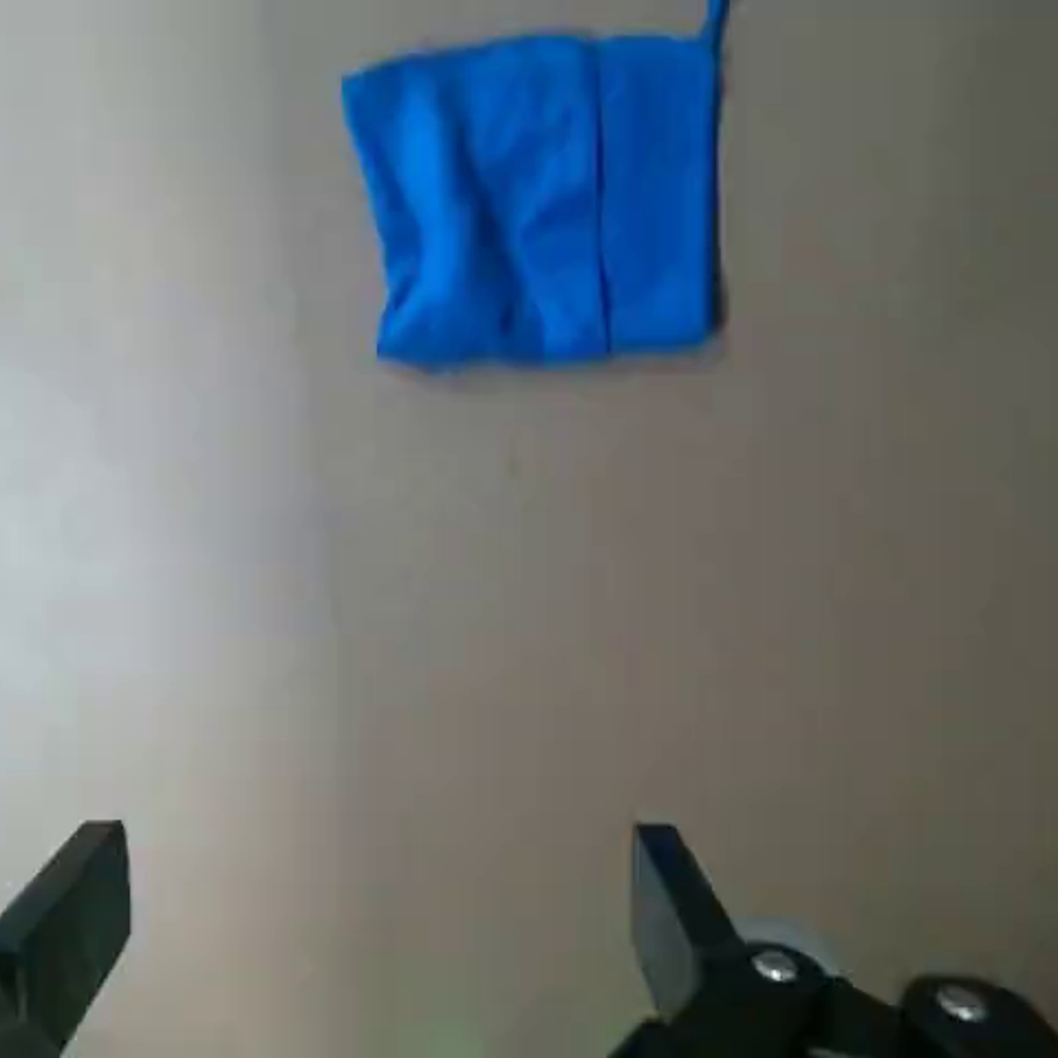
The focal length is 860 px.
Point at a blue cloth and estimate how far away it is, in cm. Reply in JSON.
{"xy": [541, 170], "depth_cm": 40.9}
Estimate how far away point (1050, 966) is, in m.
0.55
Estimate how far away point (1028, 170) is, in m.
0.41
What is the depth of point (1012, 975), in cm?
55.3
